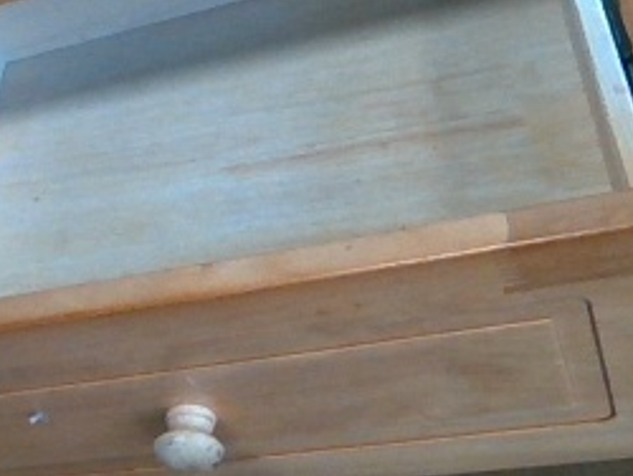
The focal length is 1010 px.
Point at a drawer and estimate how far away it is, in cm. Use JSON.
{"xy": [312, 181], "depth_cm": 47.5}
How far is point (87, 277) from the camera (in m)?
0.491
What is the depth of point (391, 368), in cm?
34.1
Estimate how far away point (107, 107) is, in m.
0.579
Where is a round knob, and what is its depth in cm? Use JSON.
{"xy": [188, 449], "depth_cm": 35.8}
